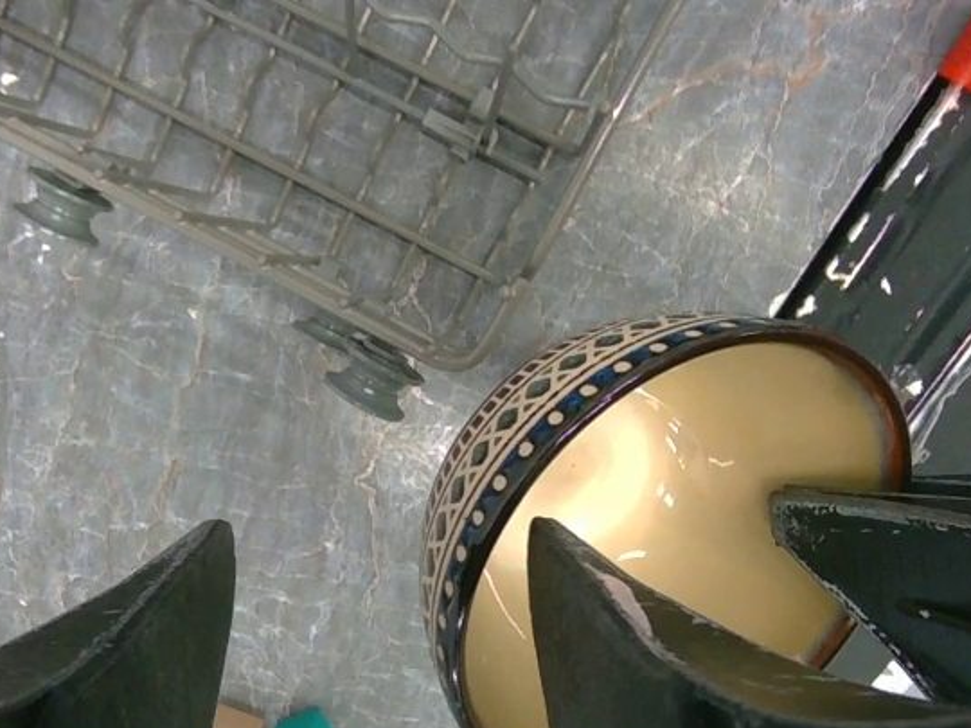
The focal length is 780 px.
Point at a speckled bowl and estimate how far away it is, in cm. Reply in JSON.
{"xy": [637, 439], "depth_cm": 19.0}
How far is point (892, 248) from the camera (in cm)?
29.3
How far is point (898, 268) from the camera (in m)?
0.294
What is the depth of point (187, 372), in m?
0.349
